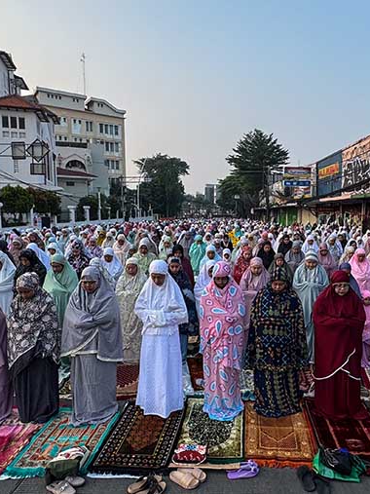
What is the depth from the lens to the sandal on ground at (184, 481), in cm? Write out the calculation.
Edge pixels: (172, 471), (196, 488)
Real span parallel to the image plane ≈ 22.9 cm
Span in pixels = sqrt((196 - 172)^2 + (488 - 471)^2) = 29 px
Focal length ≈ 420 px
Depth = focal length * real span / span in pixels = 420 * 22.9 / 29 = 331.7 cm
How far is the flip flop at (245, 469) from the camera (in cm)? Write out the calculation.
Edge pixels: (227, 476), (258, 466)
Real span parallel to the image plane ≈ 27.1 cm
Span in pixels = sqrt((258 - 227)^2 + (476 - 466)^2) = 33 px
Depth = focal length * real span / span in pixels = 420 * 27.1 / 33 = 344.9 cm
